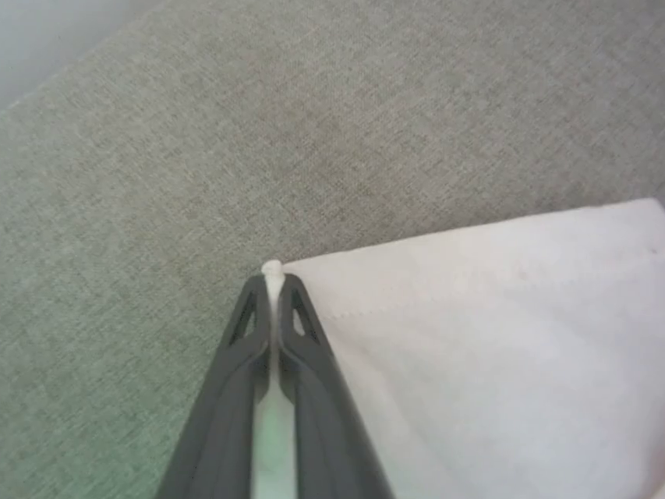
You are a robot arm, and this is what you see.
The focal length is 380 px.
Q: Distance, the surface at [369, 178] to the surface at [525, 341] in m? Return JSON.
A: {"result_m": 0.062}
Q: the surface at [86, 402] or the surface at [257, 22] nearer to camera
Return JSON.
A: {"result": "surface at [86, 402]"}
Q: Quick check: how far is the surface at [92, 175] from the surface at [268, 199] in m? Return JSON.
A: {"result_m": 0.056}
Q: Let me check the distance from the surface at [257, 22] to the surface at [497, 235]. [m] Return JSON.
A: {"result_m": 0.107}
